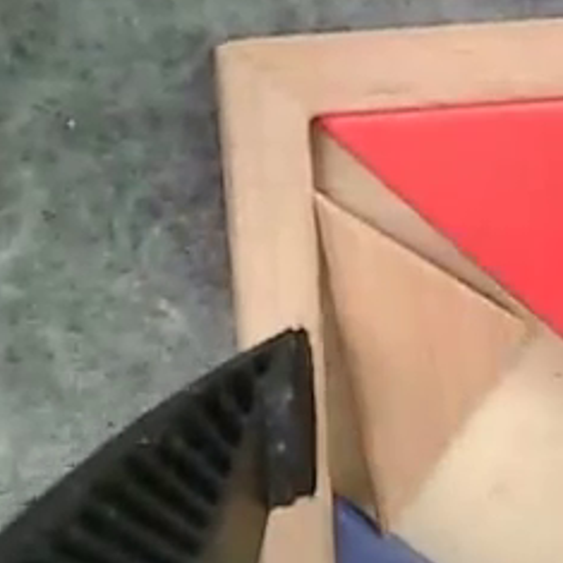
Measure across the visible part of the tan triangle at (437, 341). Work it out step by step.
Actual size ≈ 2.6 cm
Opposite edges: (346, 362), (519, 324)
Size in pixels = √((519 - 346)² + (362 - 324)²) = 177 px
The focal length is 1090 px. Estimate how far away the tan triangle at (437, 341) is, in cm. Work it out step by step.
Distance = focal length · actual size / size in pixels = 1090 · 2.6 / 177 = 16.0 cm
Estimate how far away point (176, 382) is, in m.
0.155
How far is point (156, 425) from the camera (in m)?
0.107
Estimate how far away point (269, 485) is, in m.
0.117
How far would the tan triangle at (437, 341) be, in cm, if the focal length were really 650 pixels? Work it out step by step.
Distance = focal length · actual size / size in pixels = 650 · 2.6 / 177 = 9.5 cm
